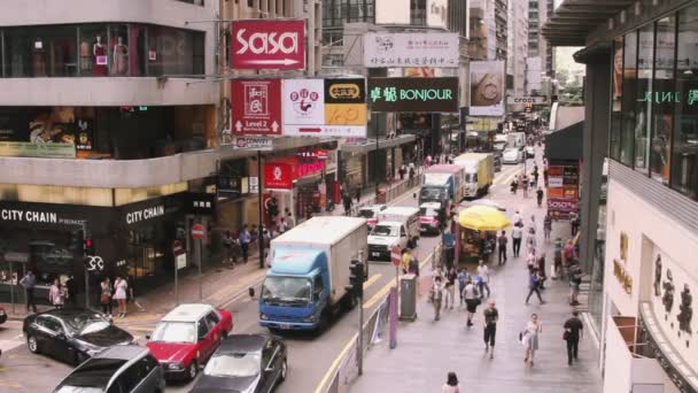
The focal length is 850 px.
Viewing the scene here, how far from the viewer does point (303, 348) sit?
2497cm

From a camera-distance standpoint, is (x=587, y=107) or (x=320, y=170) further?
(x=320, y=170)

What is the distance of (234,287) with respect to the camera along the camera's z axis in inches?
1315

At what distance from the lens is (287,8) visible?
148 feet

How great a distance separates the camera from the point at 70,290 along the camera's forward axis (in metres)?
30.2

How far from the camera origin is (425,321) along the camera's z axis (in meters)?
27.6

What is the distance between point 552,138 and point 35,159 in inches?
845

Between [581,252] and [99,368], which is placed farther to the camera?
[581,252]

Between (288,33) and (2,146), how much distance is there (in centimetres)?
1179

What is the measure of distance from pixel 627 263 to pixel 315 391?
8138 mm

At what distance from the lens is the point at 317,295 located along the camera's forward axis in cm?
2561

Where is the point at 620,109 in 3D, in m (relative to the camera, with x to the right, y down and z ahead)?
(6.39, -2.04, 19.95)

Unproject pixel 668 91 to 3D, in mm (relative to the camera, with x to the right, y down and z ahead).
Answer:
(5350, -1758, 14195)

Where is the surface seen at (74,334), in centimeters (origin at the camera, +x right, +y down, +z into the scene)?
(-755, 380, 2328)

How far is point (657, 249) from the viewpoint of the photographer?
15766 millimetres

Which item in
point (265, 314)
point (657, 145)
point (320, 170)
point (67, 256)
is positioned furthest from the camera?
point (320, 170)

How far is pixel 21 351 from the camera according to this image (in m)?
25.0

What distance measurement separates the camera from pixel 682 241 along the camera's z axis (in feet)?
42.7

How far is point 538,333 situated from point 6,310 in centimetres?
1838

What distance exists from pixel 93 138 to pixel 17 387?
12035 mm

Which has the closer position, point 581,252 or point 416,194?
point 581,252

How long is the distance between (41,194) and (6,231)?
99.7 inches

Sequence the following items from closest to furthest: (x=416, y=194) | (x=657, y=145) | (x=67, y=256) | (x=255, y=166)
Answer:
1. (x=657, y=145)
2. (x=67, y=256)
3. (x=255, y=166)
4. (x=416, y=194)
